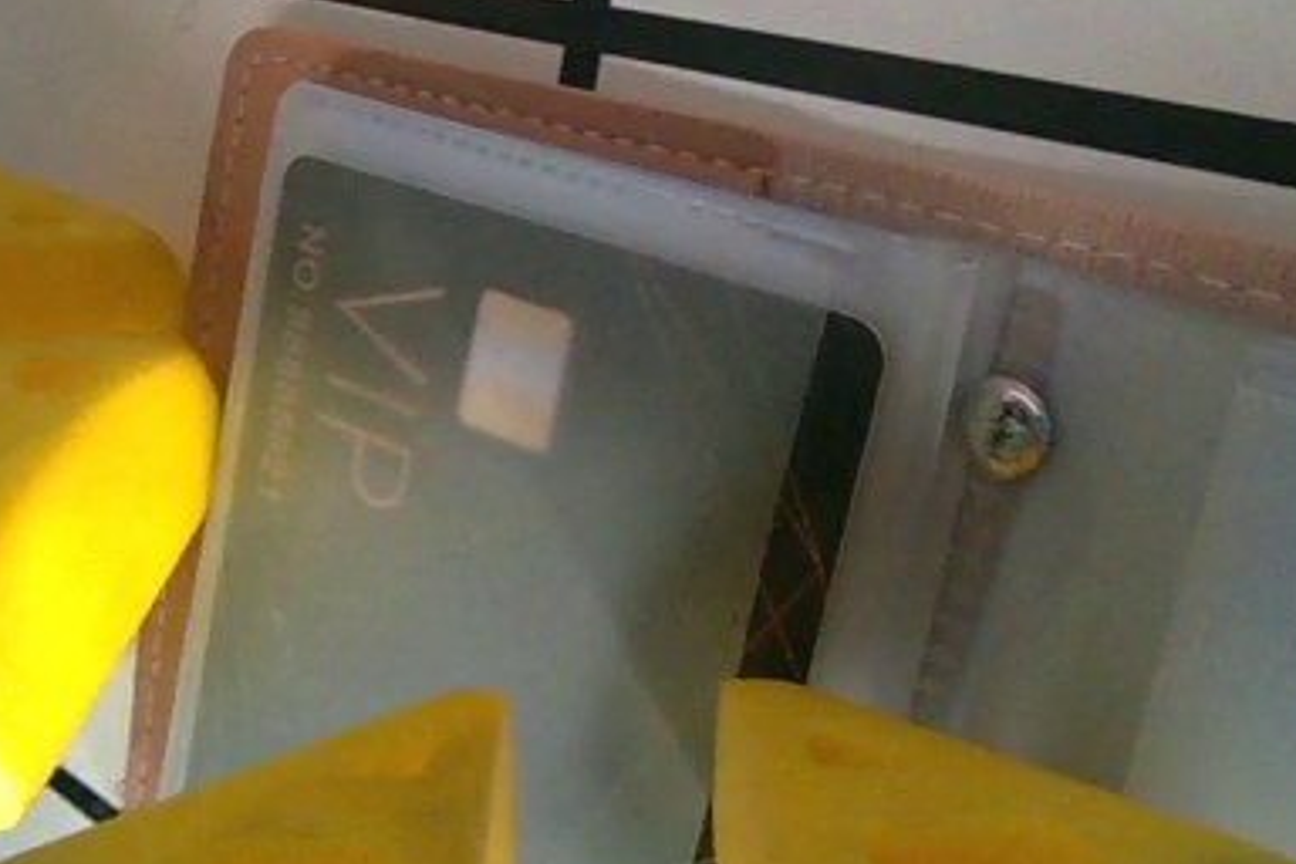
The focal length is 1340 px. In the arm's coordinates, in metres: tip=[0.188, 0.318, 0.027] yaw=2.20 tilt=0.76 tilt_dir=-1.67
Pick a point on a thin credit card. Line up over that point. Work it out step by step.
Thin credit card: pixel (541, 470)
Where the gripper would land: (662, 733)
Offset right in the picture ~ -0.009 m
Offset up in the picture ~ 0.019 m
Picture right, in the arm's axes = (cos(yaw), sin(yaw)) = (cos(2.20), sin(2.20)) = (-0.589, 0.808)
Picture up, in the arm's axes = (-sin(yaw), cos(yaw)) = (-0.808, -0.589)
Move = offset right * picture right + offset up * picture up = -0.009 * (-0.589, 0.808) + 0.019 * (-0.808, -0.589) = (-0.010, -0.018) m
Target = tip + move = (0.188, 0.318) + (-0.010, -0.018) = (0.178, 0.300) m
Distance to move = sqrt((-0.010)**2 + (-0.018)**2) = 0.021 m
Already lined up (within 0.02 m)? 0.021 >= 0.02, so no
